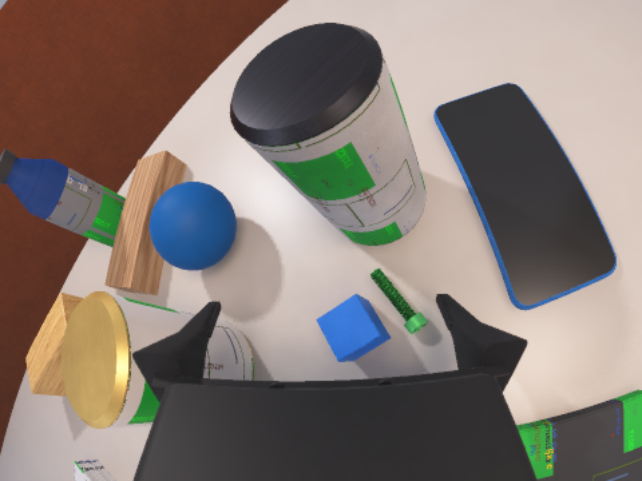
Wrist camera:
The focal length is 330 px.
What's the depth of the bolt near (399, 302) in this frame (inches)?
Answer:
about 7.2 in
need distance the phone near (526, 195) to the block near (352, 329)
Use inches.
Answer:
about 5.1 in
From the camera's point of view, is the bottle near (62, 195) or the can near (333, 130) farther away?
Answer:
the bottle
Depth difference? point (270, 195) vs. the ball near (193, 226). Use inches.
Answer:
about 2.1 in
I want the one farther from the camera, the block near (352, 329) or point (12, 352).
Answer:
point (12, 352)
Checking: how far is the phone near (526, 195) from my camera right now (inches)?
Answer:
about 6.8 in
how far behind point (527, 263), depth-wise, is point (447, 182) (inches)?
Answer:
about 1.7 in
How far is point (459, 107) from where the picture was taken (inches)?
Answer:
about 8.2 in
